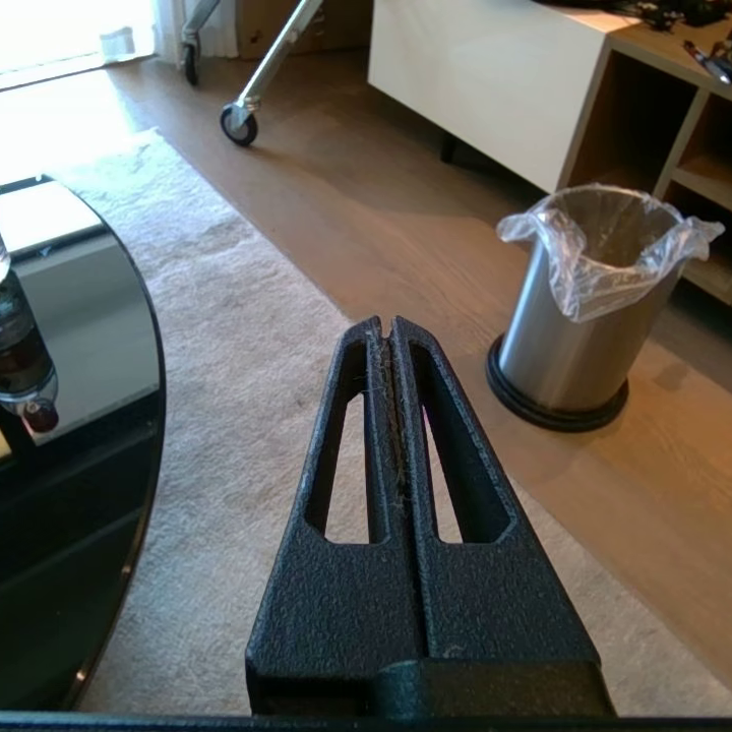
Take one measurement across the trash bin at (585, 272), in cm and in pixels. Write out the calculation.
True span ≈ 36.3 cm
Opposite edges: (509, 406), (632, 191)
Span in the image = √((632 − 509)² + (406 − 191)²) = 248 px
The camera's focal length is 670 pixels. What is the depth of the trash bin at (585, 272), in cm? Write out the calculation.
Distance = focal length × true span / span in the image = 670 × 36.3 / 248 = 98.1 cm
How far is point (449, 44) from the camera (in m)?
1.355
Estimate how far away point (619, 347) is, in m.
0.931
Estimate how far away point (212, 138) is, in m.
1.645
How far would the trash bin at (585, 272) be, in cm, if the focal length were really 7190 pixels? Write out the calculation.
Distance = focal length × true span / span in the image = 7190 × 36.3 / 248 = 1052.4 cm
